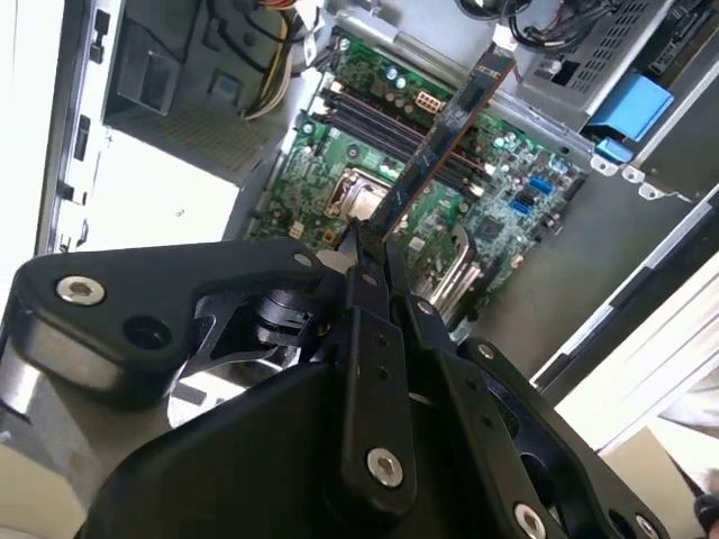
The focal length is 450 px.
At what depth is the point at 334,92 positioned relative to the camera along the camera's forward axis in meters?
0.351

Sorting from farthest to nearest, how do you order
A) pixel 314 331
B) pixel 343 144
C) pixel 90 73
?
pixel 343 144
pixel 90 73
pixel 314 331

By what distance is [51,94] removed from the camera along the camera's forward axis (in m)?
0.226

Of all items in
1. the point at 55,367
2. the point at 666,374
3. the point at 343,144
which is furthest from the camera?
the point at 666,374

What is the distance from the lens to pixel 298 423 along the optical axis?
72mm

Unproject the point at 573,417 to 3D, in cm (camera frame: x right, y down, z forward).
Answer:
(27.2, 18.8, 55.8)

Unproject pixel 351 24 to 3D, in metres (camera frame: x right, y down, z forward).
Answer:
(-0.006, -0.193, 0.347)

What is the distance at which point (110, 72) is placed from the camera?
0.226m

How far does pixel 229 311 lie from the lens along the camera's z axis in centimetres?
9.9

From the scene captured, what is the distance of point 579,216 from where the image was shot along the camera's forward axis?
1.241ft

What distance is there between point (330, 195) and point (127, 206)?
0.601ft

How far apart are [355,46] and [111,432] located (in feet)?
1.154

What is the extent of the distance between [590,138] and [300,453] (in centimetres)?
24.8

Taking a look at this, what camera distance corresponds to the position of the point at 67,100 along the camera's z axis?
0.229 meters

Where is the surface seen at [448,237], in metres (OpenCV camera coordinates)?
(0.080, -0.028, 0.394)

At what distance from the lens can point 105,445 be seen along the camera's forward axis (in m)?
0.060

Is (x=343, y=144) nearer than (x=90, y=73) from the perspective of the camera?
No

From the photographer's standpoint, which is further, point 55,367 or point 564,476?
point 564,476

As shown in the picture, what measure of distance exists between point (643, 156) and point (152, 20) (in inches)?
11.47

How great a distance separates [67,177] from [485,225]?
332 millimetres

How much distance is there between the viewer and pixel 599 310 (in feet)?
0.923

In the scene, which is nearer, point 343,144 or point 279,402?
point 279,402

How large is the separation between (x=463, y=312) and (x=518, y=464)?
1.308 ft
